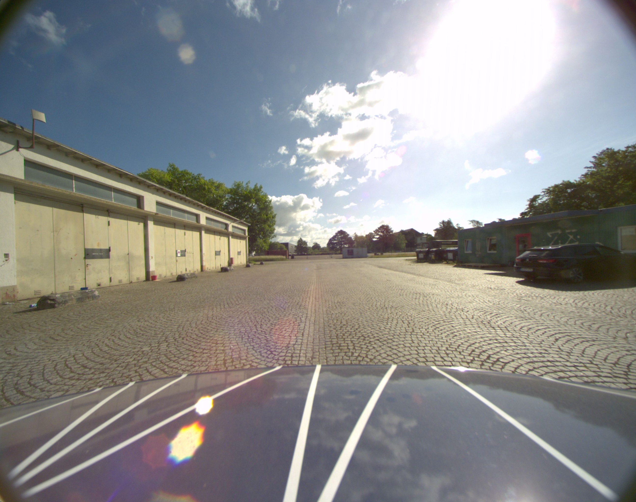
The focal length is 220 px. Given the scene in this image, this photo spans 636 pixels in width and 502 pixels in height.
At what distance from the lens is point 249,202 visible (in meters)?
32.9

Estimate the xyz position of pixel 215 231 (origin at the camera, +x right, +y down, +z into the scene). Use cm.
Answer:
(-982, -209, 2120)

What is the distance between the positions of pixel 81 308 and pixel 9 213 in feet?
12.6

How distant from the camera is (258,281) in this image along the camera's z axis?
510 inches

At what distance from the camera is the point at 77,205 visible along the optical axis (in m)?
9.16

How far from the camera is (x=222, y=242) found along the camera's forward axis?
2300cm

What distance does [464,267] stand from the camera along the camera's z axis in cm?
1608

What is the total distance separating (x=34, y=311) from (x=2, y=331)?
203 cm

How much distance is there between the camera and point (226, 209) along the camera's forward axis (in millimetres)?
33244

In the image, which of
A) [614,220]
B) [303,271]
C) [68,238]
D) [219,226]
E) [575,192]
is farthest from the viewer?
[575,192]

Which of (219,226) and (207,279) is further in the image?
(219,226)

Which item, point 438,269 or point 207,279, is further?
point 438,269

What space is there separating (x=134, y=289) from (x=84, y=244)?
271cm

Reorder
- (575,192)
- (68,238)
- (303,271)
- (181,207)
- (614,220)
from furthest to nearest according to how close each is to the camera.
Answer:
1. (575,192)
2. (303,271)
3. (181,207)
4. (614,220)
5. (68,238)

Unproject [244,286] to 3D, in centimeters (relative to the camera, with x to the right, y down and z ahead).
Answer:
(-366, 161, 1090)

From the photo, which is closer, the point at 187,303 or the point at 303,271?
the point at 187,303

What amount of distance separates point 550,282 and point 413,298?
6613mm

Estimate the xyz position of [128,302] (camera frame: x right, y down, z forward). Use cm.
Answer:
(-658, 168, 770)

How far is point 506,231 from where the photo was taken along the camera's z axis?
15395 millimetres

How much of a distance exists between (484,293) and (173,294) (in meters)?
12.0

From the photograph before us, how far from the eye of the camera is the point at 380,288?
30.0 feet

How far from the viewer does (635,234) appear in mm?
10689

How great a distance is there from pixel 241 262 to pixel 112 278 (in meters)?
17.7
